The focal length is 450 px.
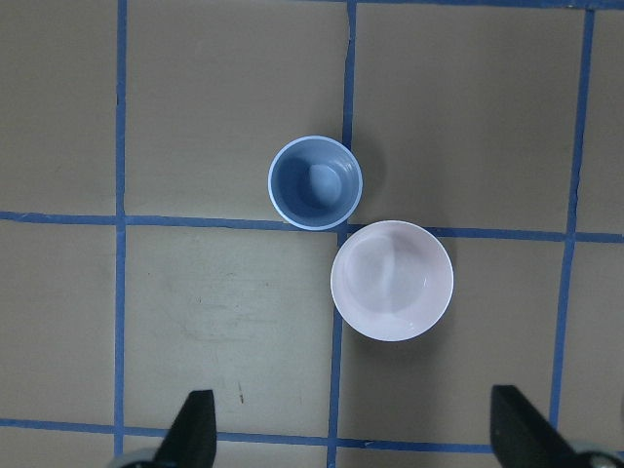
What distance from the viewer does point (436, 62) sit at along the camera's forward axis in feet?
1.527

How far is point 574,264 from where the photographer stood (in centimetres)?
47.7

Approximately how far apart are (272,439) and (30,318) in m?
0.301

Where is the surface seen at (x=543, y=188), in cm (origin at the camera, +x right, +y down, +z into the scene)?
(23.8, -4.7, 47.2)

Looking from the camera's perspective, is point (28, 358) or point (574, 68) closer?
point (574, 68)

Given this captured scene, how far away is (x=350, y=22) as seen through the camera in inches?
18.31

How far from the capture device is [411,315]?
472 mm

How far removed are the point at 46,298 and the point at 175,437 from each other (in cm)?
46.3

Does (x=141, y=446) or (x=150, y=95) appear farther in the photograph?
(x=141, y=446)

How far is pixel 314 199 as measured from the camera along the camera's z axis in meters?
0.481

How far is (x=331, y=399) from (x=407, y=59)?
372mm

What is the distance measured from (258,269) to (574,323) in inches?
13.54

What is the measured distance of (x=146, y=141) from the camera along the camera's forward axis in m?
0.481

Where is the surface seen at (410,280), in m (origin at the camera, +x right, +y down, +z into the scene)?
(0.101, 0.050, 0.482)

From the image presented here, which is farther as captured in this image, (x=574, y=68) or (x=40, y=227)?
(x=40, y=227)

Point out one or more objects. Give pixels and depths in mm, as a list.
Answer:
- pink bowl (393,280): 483 mm

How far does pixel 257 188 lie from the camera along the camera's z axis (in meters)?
0.483

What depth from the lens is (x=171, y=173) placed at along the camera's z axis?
483mm
